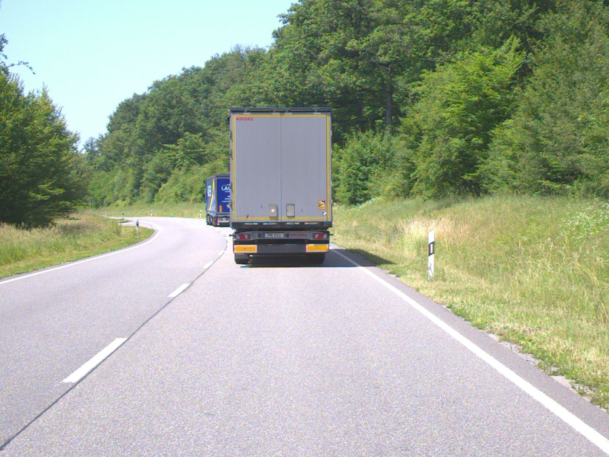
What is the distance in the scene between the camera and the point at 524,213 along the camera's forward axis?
46577 millimetres

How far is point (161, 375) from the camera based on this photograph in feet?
42.2

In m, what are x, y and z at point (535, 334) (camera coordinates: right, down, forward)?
(2.77, 1.26, 17.17)

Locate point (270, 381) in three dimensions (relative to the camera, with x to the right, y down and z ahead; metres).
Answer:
(-0.30, 1.33, 12.54)

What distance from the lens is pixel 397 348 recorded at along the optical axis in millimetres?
15434

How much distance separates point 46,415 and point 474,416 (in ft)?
10.2

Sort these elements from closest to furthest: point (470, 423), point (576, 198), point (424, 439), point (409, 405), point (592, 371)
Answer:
point (424, 439) < point (470, 423) < point (409, 405) < point (592, 371) < point (576, 198)

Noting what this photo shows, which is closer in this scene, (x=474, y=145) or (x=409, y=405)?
(x=409, y=405)

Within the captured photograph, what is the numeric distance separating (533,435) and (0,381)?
5.00 meters

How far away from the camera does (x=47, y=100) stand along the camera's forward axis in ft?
243

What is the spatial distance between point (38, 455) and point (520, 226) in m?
34.5

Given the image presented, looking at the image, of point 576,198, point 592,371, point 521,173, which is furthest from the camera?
point 521,173

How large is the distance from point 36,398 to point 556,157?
3817cm

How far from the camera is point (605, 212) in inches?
1411

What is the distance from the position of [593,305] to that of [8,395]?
11.6 metres

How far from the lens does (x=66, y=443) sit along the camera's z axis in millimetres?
9159

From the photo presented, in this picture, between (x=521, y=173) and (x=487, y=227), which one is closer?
(x=487, y=227)

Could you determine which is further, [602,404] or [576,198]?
[576,198]

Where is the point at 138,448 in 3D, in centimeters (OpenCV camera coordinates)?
(-104, 137, 897)

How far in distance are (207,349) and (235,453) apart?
638 centimetres

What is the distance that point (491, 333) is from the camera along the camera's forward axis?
57.0 ft

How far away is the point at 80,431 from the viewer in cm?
961

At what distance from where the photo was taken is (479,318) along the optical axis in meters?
19.4
